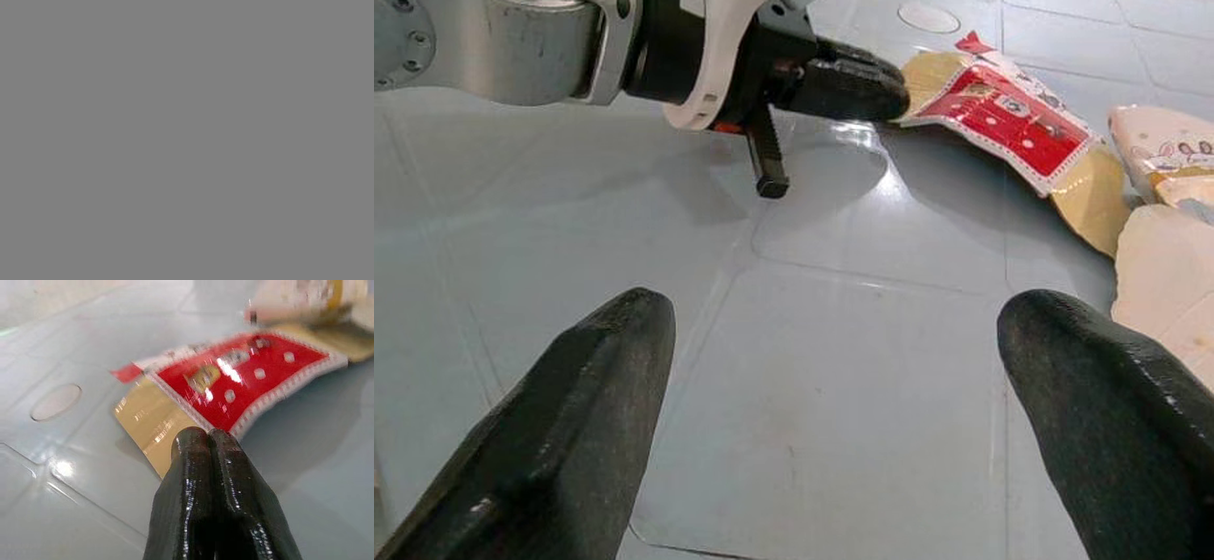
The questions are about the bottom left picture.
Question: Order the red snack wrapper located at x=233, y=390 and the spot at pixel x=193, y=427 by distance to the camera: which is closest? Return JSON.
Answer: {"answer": "spot at pixel x=193, y=427"}

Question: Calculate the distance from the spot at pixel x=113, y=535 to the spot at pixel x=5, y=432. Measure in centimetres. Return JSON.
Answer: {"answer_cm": 16.4}

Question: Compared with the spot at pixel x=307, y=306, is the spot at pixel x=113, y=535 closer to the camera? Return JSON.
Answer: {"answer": true}

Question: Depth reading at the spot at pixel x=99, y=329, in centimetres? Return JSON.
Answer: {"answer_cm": 32.9}

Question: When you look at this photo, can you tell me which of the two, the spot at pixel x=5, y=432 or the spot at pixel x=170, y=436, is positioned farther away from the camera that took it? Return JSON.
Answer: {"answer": "spot at pixel x=5, y=432"}

